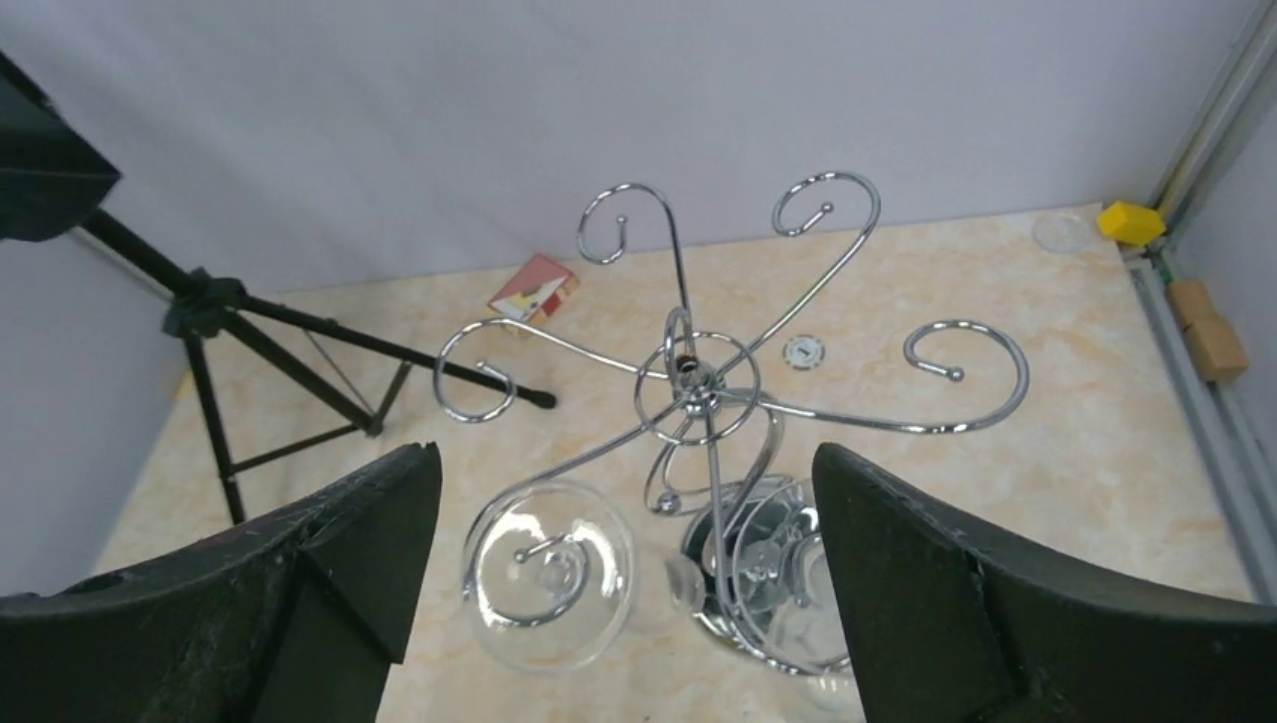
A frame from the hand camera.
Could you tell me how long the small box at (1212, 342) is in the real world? About 0.057 m.
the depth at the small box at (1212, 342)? Somewhere near 0.579 m.
